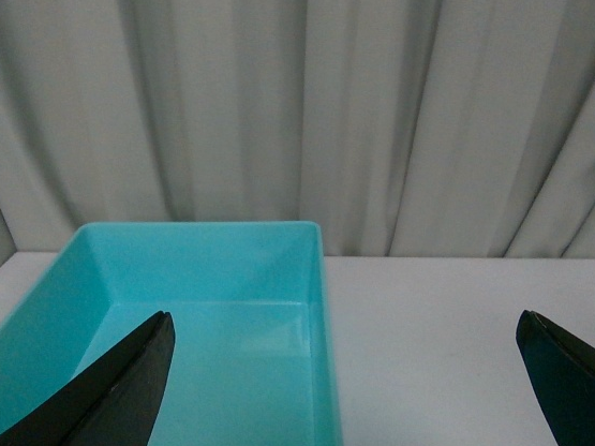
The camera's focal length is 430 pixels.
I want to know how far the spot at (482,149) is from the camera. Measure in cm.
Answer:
46.5 cm or so.
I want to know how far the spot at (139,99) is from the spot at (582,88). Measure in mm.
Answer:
About 461 mm apart.
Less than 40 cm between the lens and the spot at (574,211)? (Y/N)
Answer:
N.
